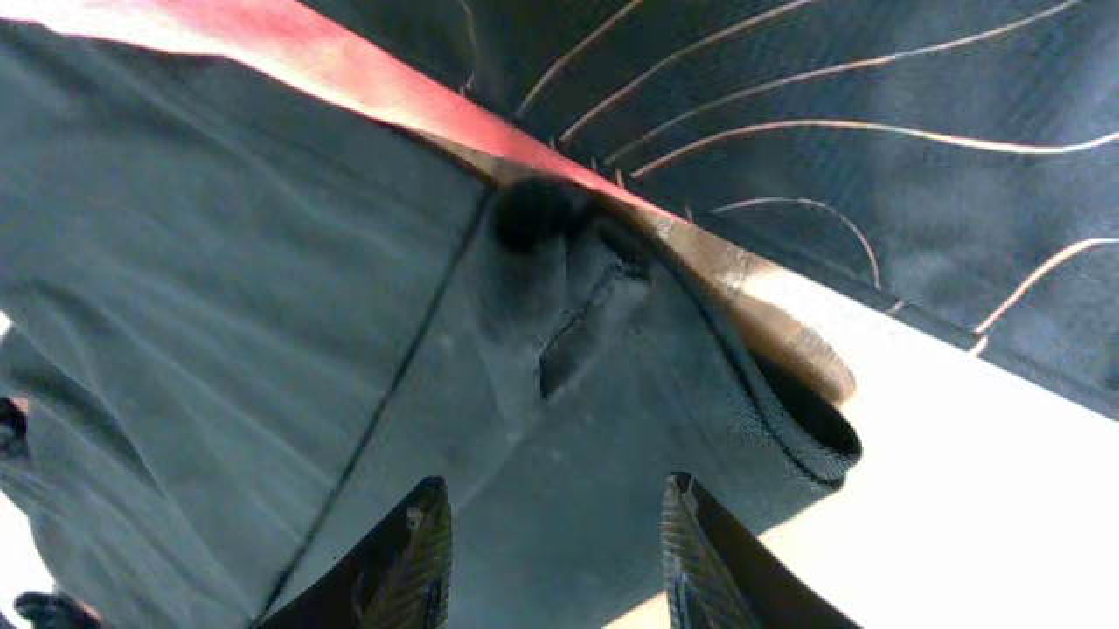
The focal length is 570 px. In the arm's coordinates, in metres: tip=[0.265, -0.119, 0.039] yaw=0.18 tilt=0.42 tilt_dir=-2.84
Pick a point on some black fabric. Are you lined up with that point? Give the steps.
Black fabric: pixel (966, 212)
Going straight down, the gripper lands at: (643, 364)
Offset right in the image ~ 0.053 m
Offset up in the image ~ 0.046 m
Image right, in the arm's axes = (cos(yaw), sin(yaw)) = (cos(0.18), sin(0.18)) = (0.984, 0.179)
Image up, in the arm's axes = (-sin(yaw), cos(yaw)) = (-0.179, 0.984)
Move = offset right * image right + offset up * image up = 0.053 * (0.984, 0.179) + 0.046 * (-0.179, 0.984) = (0.044, 0.055) m
New position = tip + move = (0.265, -0.119) + (0.044, 0.055) = (0.309, -0.064) m
Distance to move = sqrt(0.044**2 + 0.055**2) = 0.070 m
Lined up (within 0.02 m)? 0.070 >= 0.02, so no
